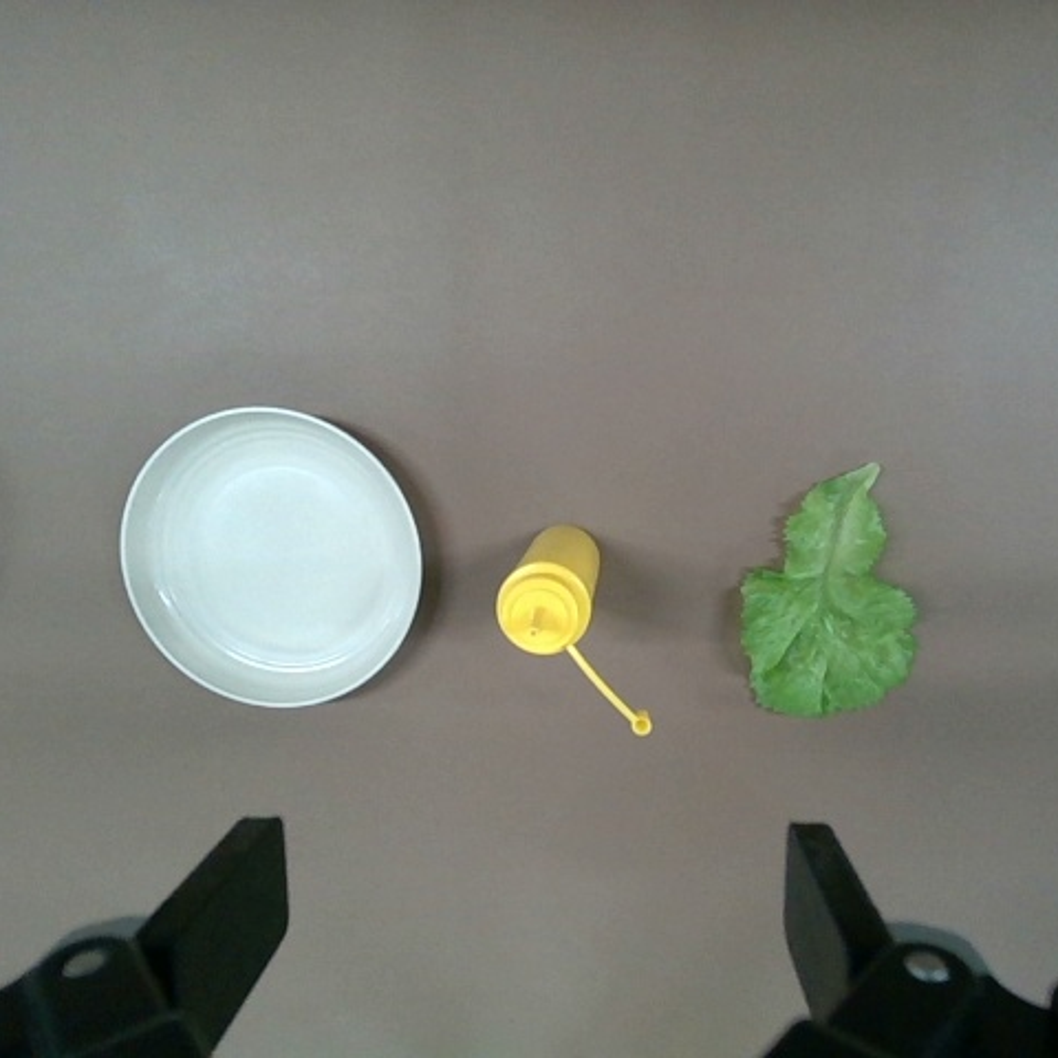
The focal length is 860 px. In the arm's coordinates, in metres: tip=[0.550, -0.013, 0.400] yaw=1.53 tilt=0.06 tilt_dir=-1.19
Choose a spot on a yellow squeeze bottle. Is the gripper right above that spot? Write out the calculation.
Yellow squeeze bottle: at (547, 594)
Spot straight below the gripper: (610, 538)
Offset right in the picture: about -0.026 m
Offset up in the picture: about -0.005 m
Picture right, in the arm's axes = (cos(yaw), sin(yaw)) = (cos(1.53), sin(1.53)) = (0.041, 0.999)
Picture up, in the arm's axes = (-sin(yaw), cos(yaw)) = (-0.999, 0.041)
Move = offset right * picture right + offset up * picture up = -0.026 * (0.041, 0.999) + (-0.005) * (-0.999, 0.041) = (0.004, -0.026) m
Target = tip + move = (0.550, -0.013) + (0.004, -0.026) = (0.554, -0.039) m
Length of the move = sqrt(0.004^2 + (-0.026)^2) = 0.026 m
Lined up (within 0.02 m)? 0.026 >= 0.02, so no
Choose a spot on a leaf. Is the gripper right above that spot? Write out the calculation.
Leaf: at (827, 640)
Spot straight below the gripper: (610, 538)
Offset right in the picture: about 0.139 m
Offset up in the picture: about -0.064 m
Picture right, in the arm's axes = (cos(yaw), sin(yaw)) = (cos(1.53), sin(1.53)) = (0.041, 0.999)
Picture up, in the arm's axes = (-sin(yaw), cos(yaw)) = (-0.999, 0.041)
Move = offset right * picture right + offset up * picture up = 0.139 * (0.041, 0.999) + (-0.064) * (-0.999, 0.041) = (0.070, 0.136) m
Target = tip + move = (0.550, -0.013) + (0.070, 0.136) = (0.620, 0.123) m
Length of the move = sqrt(0.070^2 + 0.136^2) = 0.153 m
Lined up (within 0.02 m)? 0.153 >= 0.02, so no
